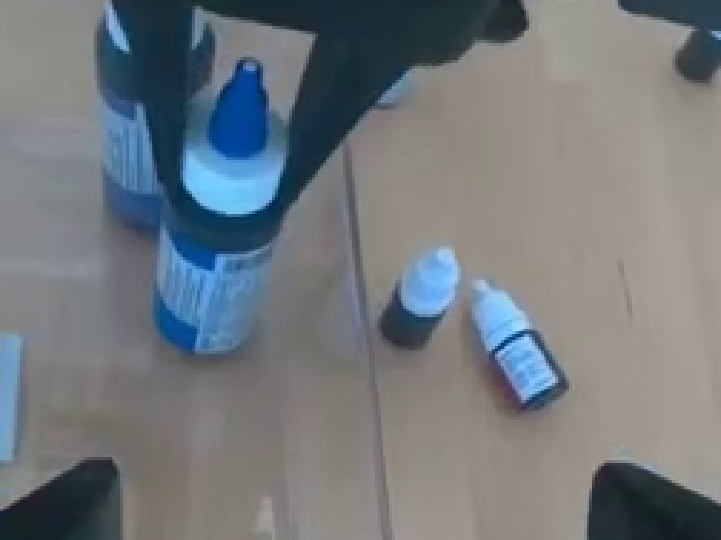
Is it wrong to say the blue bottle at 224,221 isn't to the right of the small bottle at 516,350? No.
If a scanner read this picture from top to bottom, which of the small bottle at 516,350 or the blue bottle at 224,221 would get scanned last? The small bottle.
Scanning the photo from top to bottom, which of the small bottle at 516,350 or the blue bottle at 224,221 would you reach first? The blue bottle.
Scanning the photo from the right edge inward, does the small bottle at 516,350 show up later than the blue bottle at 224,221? No.
